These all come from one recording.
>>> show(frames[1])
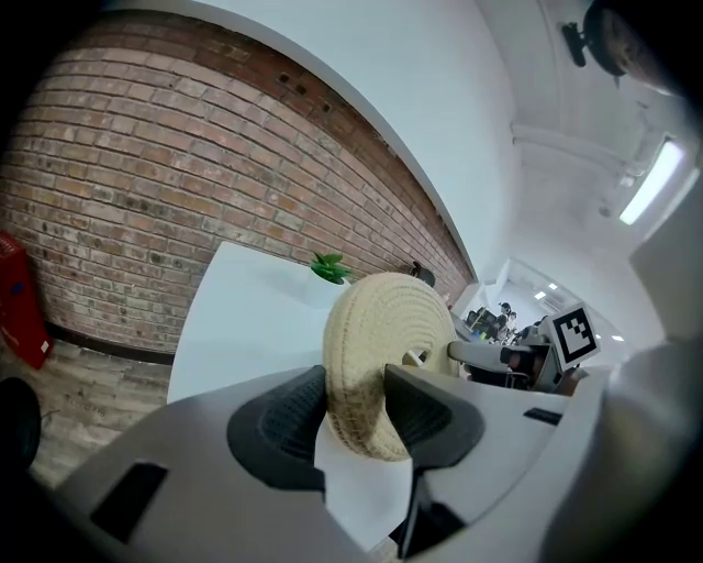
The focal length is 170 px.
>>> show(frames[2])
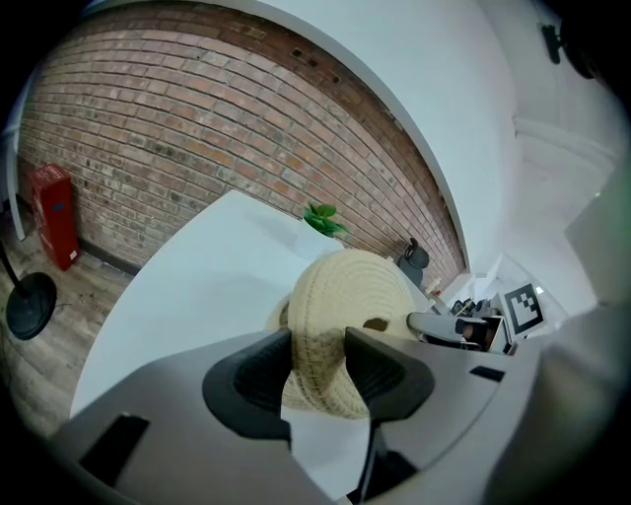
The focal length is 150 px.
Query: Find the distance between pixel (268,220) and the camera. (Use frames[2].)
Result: Close to 511 mm.
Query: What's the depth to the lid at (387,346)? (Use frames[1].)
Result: The depth is 116 mm.
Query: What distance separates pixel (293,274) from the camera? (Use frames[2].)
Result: 352 mm.
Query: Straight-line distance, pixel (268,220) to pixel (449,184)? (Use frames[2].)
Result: Around 1053 mm, point to point.
